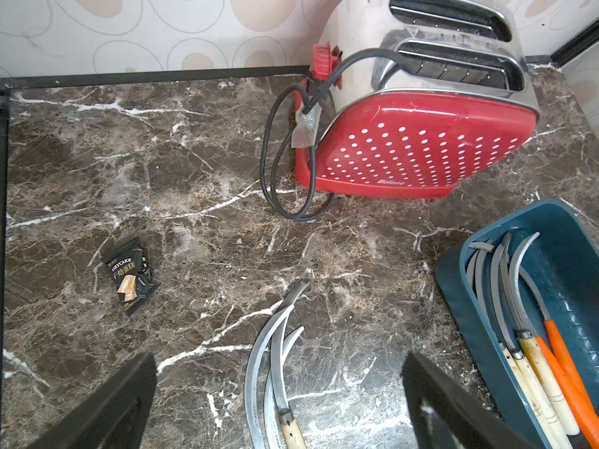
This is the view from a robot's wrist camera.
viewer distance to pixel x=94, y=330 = 29.6 centimetres.
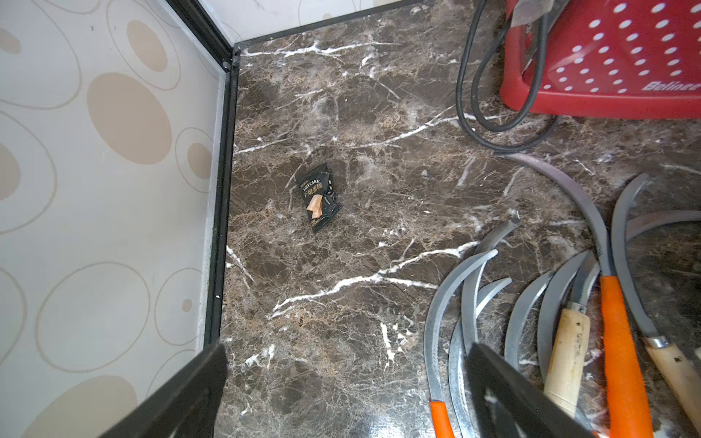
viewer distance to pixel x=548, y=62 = 25.0 centimetres.
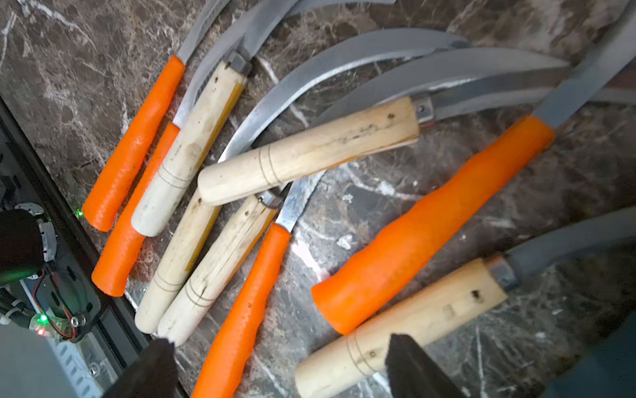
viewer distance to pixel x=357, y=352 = 18.9 centimetres.
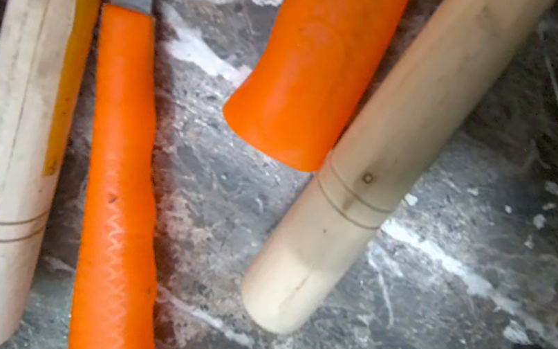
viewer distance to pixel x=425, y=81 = 10.8 centimetres.
